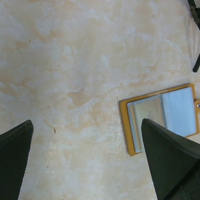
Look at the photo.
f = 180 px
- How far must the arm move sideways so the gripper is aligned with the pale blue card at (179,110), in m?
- It comes to 0.173 m right.
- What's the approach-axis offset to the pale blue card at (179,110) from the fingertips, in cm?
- About 12.5 cm, forward only.
